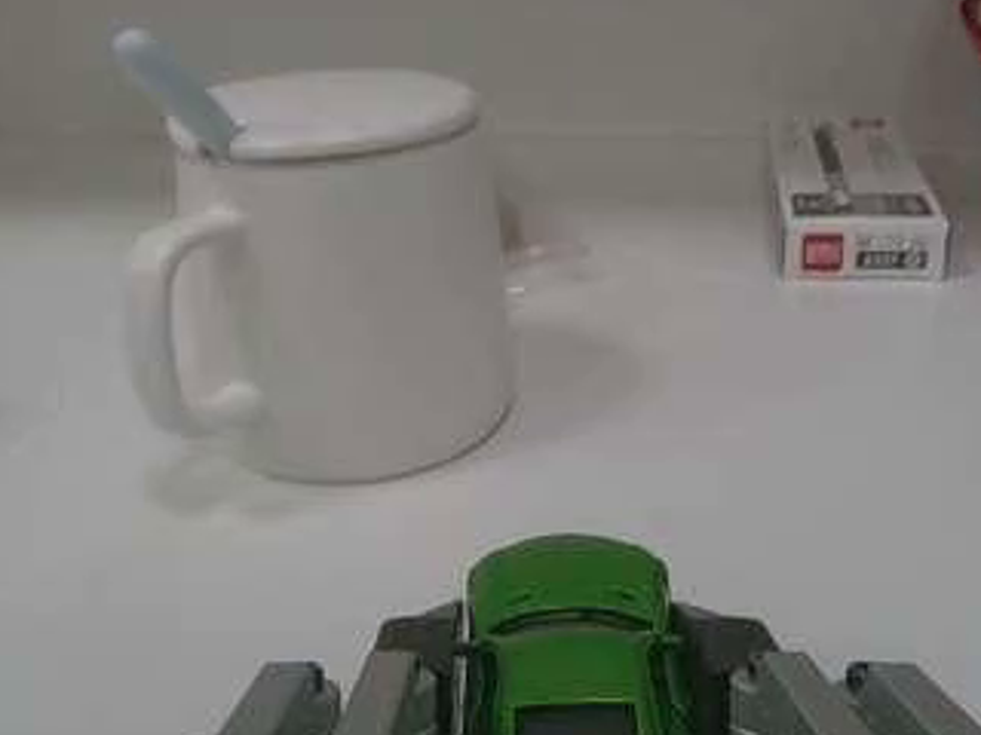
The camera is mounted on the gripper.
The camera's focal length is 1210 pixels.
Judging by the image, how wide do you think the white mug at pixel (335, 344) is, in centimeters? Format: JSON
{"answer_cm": 10.1}
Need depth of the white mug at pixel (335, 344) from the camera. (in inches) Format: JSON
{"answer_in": 12.3}
